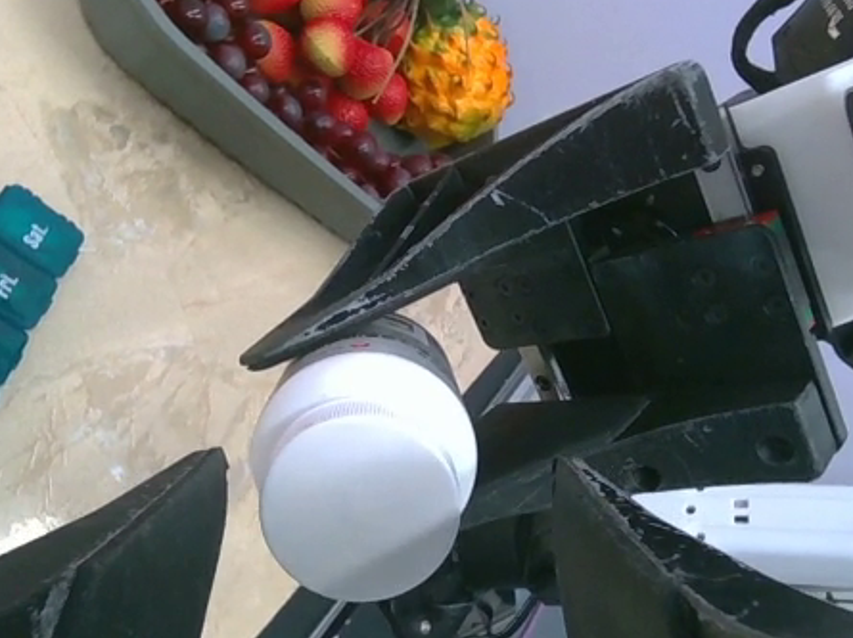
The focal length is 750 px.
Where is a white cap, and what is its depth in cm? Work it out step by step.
Pixel: (365, 449)
Edge pixels: (364, 353), (364, 600)
Apparent size = 600 − 353 = 247 px
Physical size ≈ 5.0 cm
Distance = focal length × physical size ÷ apparent size = 750 × 5.0 ÷ 247 = 15.2 cm
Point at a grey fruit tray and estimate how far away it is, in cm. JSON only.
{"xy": [131, 23], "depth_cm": 37.1}
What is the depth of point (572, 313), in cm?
21.1
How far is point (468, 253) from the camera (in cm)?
17.6
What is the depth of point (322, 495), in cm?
14.2
